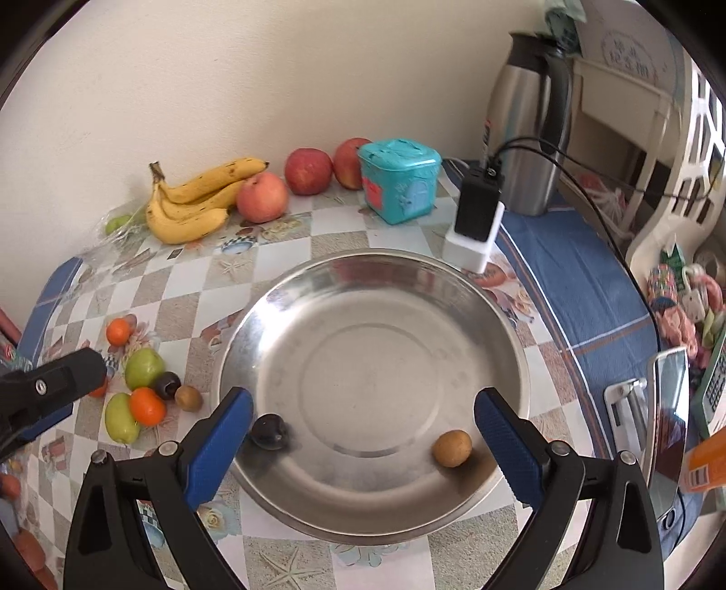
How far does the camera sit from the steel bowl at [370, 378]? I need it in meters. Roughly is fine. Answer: 0.22
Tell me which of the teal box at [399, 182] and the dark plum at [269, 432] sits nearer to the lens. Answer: dark plum
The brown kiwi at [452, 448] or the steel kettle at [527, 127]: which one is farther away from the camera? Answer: steel kettle
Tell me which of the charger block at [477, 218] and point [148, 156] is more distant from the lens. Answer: point [148, 156]
